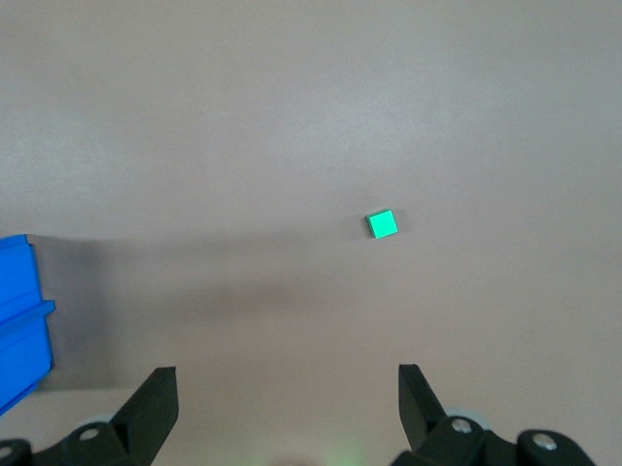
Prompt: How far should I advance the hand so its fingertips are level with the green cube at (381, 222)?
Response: Counting only the direction the gripper points, the green cube at (381, 222) is ahead of the jaw tips by 42.4 centimetres.

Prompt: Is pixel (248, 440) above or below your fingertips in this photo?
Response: Pixel (248, 440) appears below the fingertips in the photo.

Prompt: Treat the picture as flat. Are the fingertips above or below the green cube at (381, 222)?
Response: In the picture, the fingertips are below the green cube at (381, 222).

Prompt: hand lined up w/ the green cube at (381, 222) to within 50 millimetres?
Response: no

